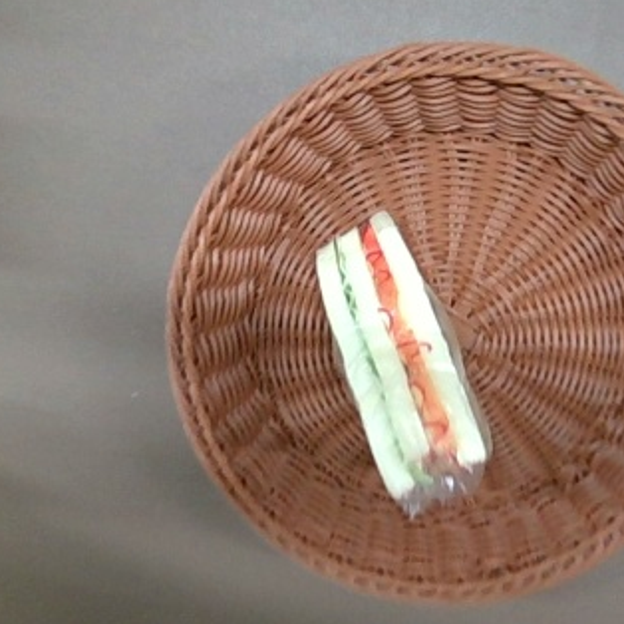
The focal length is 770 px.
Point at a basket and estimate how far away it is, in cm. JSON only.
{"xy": [593, 187], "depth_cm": 41.0}
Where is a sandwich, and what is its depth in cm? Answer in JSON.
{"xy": [398, 370], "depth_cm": 35.9}
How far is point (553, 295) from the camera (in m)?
0.421
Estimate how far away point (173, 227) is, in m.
0.445
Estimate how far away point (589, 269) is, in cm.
41.9
